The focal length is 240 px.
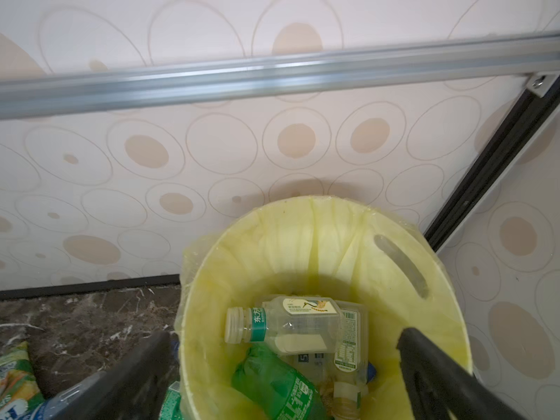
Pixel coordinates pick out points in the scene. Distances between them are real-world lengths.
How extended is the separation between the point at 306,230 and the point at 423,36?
26.1 centimetres

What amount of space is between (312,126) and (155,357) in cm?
31.2

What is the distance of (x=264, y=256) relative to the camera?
1.186ft

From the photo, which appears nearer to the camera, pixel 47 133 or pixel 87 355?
pixel 47 133

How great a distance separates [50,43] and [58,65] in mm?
20

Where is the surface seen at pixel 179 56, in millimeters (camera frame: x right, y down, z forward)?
(-111, -159, 261)

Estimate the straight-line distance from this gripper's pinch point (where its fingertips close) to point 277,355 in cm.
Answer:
27.6

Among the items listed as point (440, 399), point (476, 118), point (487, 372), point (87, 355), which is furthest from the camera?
point (87, 355)

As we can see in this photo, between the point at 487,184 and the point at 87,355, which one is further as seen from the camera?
the point at 87,355

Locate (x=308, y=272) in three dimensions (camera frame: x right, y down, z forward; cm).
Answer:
(5.3, 10.7, 42.6)

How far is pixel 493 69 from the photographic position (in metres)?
0.258

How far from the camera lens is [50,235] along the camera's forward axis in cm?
48.3

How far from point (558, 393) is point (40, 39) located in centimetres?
76.0

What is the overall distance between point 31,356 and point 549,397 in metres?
0.912

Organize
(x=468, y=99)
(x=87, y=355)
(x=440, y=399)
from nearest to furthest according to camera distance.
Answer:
(x=440, y=399)
(x=468, y=99)
(x=87, y=355)

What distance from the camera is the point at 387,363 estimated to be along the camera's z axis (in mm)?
342

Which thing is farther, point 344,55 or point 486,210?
point 486,210

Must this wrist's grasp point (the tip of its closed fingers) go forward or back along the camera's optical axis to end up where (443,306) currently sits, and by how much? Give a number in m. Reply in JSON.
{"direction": "forward", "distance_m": 0.136}

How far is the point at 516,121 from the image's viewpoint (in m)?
0.322

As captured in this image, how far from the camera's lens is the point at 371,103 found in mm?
314

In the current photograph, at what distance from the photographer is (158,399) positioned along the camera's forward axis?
103 millimetres

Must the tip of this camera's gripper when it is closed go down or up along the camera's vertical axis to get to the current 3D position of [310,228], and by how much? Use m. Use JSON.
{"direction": "up", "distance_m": 0.024}

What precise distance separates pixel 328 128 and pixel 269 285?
26.0cm

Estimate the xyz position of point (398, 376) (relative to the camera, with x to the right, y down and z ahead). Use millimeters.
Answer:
(153, 200, 299)

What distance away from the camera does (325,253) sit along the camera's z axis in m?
0.383

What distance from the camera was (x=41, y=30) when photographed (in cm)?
23.8

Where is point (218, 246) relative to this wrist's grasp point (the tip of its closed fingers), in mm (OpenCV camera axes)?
(-72, -10, 180)
